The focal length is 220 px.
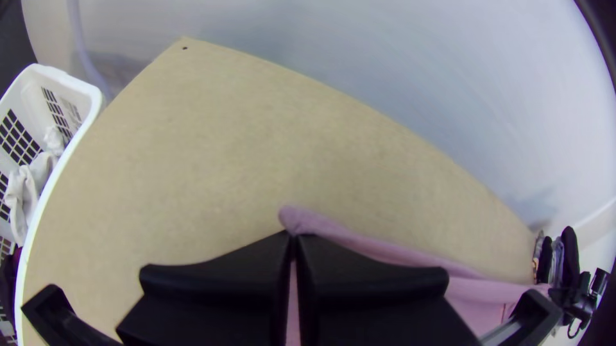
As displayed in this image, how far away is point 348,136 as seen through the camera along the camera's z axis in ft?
0.780

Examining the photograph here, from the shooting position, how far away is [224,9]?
10.06 inches

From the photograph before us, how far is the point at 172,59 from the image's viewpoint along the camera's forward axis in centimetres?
22.1

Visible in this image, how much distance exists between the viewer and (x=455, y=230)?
23.0cm

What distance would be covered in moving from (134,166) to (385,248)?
0.796 ft

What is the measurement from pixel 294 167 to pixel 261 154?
33 mm

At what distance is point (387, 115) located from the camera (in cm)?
35.7

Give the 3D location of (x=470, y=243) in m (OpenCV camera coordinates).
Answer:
(0.253, 0.094, 0.230)

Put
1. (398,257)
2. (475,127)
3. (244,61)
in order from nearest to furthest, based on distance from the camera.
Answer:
(398,257), (244,61), (475,127)

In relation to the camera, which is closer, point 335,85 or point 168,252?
point 168,252

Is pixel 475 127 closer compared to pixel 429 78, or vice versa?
pixel 429 78

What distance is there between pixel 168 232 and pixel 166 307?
130 millimetres

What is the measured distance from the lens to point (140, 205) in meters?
0.148

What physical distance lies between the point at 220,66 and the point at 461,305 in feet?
1.403

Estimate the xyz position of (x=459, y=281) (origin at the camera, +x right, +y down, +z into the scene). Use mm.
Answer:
(211, 132, 198)

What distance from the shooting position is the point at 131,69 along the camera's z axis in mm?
386

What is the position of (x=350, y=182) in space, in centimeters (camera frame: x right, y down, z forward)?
(5.7, 0.5, 21.3)

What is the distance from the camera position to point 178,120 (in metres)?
0.189

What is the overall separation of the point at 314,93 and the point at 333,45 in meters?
0.102

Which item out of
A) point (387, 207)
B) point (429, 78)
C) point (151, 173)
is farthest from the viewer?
point (429, 78)

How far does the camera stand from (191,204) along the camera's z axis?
16.2 centimetres

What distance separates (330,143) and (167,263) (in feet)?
0.618
